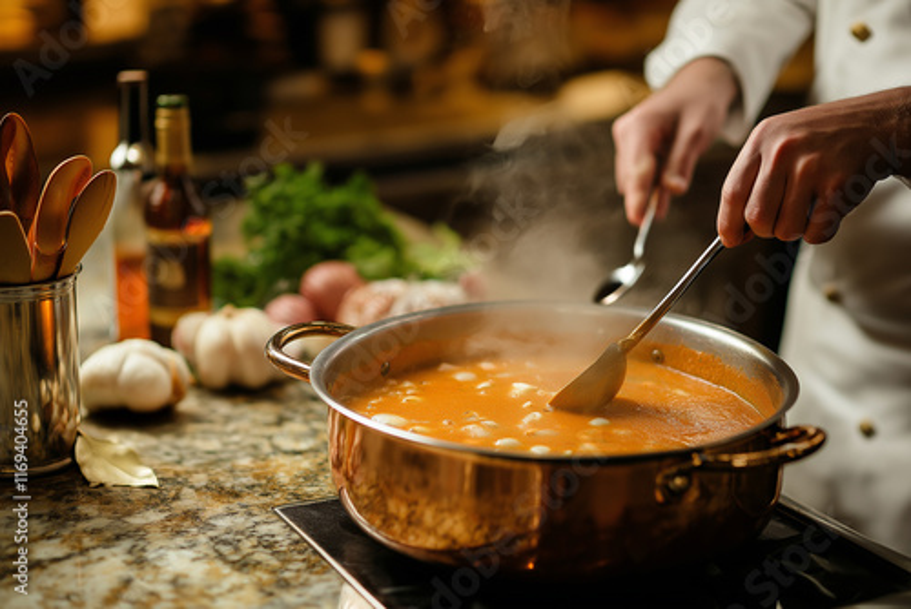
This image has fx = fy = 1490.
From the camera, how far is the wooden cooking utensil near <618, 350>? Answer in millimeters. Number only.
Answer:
1082
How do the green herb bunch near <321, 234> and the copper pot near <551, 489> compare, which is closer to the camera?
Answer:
copper pot
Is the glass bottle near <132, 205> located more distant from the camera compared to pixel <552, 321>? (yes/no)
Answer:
yes
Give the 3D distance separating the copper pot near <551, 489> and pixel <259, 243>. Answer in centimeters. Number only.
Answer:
85.1
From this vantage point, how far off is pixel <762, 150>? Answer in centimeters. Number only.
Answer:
101.5
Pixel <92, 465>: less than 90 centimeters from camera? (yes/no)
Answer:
no
